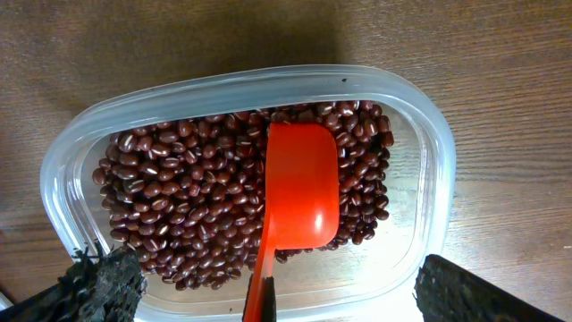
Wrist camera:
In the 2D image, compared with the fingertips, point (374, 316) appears lower.
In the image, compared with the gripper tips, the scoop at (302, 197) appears higher.
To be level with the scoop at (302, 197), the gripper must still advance 26 mm.
